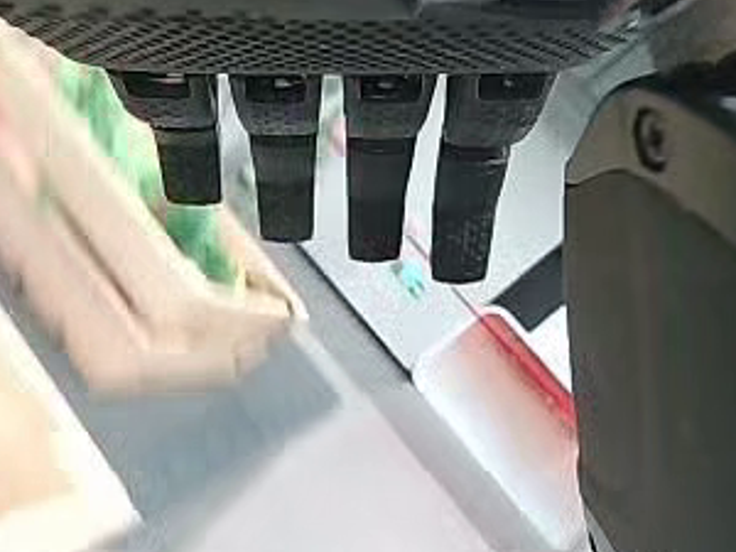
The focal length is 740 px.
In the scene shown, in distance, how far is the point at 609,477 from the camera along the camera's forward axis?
0.10m

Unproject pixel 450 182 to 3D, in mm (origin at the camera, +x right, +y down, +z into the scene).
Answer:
(18, -21, 167)

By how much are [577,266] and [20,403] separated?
0.32 m

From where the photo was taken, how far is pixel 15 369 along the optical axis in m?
0.35

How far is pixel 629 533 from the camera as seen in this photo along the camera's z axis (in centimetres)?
9.4

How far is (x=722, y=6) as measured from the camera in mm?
60

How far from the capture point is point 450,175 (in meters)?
0.17

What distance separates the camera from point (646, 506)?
0.09 m

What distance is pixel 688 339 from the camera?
0.238 ft

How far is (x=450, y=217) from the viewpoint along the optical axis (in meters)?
0.17

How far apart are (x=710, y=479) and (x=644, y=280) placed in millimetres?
21

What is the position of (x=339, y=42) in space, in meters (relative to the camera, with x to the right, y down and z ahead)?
(-0.003, -0.026, 0.085)

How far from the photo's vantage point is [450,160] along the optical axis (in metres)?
0.16

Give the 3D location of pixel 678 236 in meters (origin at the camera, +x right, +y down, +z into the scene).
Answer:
(0.028, -0.004, 0.070)
